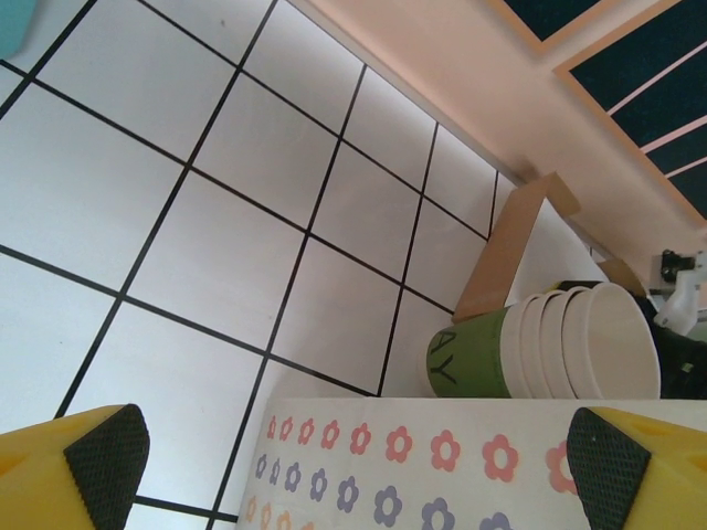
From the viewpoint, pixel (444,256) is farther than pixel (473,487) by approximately 28.3 cm.
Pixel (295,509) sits 21.1 cm from the camera.
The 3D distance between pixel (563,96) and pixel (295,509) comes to 45.5 cm.
